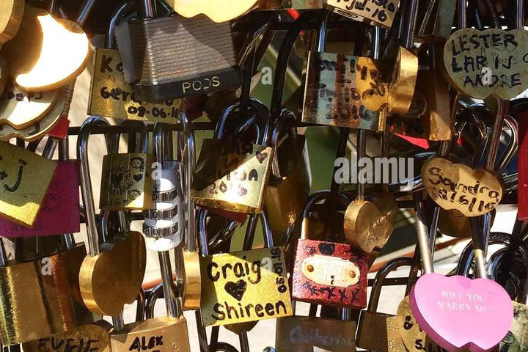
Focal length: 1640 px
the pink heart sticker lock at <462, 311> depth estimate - 26.1 inches
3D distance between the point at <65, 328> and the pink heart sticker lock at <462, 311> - 6.3 inches
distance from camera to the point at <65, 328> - 25.7 inches
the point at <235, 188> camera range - 25.8 inches
